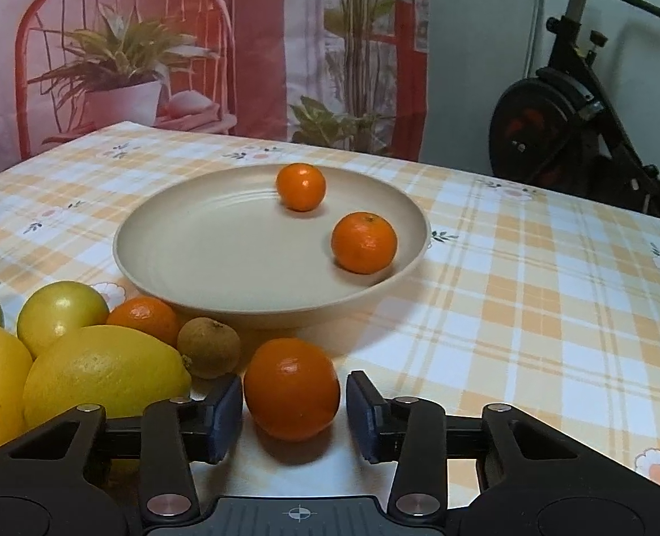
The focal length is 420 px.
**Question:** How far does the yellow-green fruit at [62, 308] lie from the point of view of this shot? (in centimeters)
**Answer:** 15.4 centimeters

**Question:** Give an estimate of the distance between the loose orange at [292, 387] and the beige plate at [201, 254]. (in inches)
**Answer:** 6.3 inches

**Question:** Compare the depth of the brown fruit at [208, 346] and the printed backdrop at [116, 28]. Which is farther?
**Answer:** The printed backdrop

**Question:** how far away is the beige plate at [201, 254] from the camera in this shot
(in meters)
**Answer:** 0.262 meters

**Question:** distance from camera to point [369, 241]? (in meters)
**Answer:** 0.231 meters

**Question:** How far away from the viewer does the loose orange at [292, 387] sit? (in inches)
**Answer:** 4.9 inches

